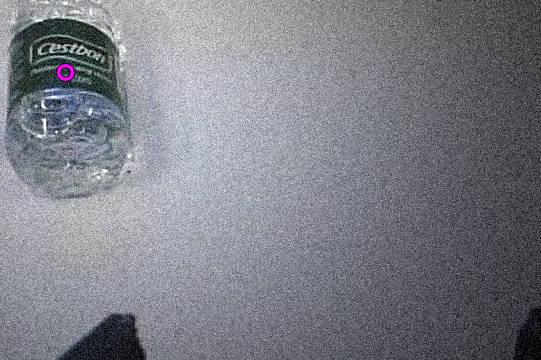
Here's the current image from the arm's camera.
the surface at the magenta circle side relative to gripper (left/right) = left
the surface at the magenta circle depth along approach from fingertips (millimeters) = 263
